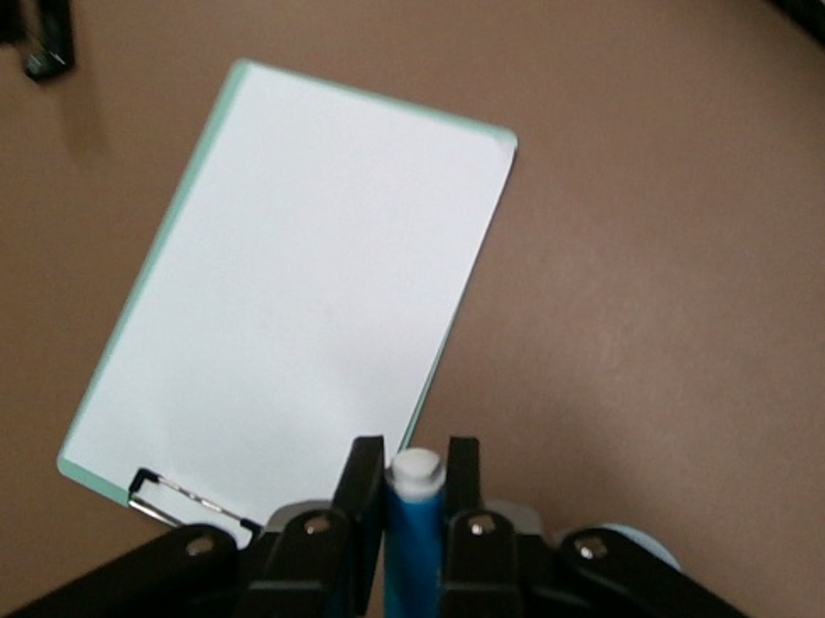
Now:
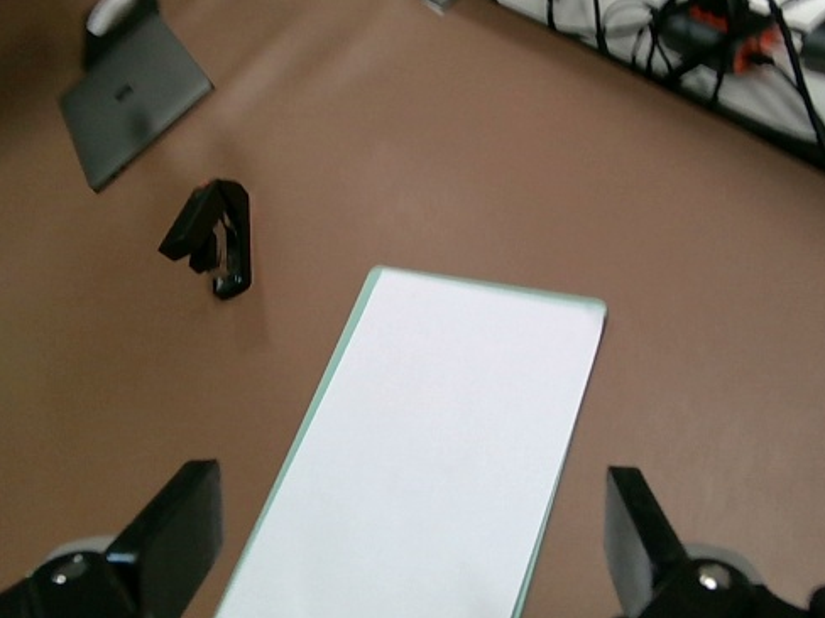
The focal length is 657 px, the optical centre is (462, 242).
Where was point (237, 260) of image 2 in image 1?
[56, 32]
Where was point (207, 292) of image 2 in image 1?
[16, 73]
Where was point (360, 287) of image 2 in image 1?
[222, 85]
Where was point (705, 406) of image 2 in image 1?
[614, 258]
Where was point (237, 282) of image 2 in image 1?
[57, 63]
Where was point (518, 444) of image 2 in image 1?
[408, 286]
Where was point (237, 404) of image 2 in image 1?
[69, 217]
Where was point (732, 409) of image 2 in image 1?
[641, 264]
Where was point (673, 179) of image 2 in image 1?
out of view
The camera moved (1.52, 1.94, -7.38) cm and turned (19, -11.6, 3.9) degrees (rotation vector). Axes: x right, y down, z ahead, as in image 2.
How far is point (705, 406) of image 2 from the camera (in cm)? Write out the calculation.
Match in image 1: (614, 258)
Lens distortion: small
With the camera's turn undone = (614, 258) rotated by (-19, 11.6, -3.9) degrees = (789, 480)
Disparity in x = 789 - 705 = 84 px
Pixels from centre = 789 - 462 = 327 px
Depth = (focal length * move right - pixels from centre * move ahead) / disparity = (657 * 1.52 - 327 * (-7.38)) / 84 = (998.64 - (-2413.26)) / 84 = 3411.9 / 84 = 40.6 cm
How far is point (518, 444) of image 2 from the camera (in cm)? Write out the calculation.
Match in image 1: (408, 286)
Lens distortion: small
With the camera's turn undone = (408, 286) rotated by (-19, 11.6, -3.9) degrees = (555, 519)
Disparity in y = 519 - 444 = 75 px
Pixels from centre = 519 - 242 = 277 px
Depth = (focal length * move down - pixels from centre * move ahead) / disparity = (657 * 1.94 - 277 * (-7.38)) / 75 = (1274.58 - (-2044.26)) / 75 = 3318.84 / 75 = 44.3 cm
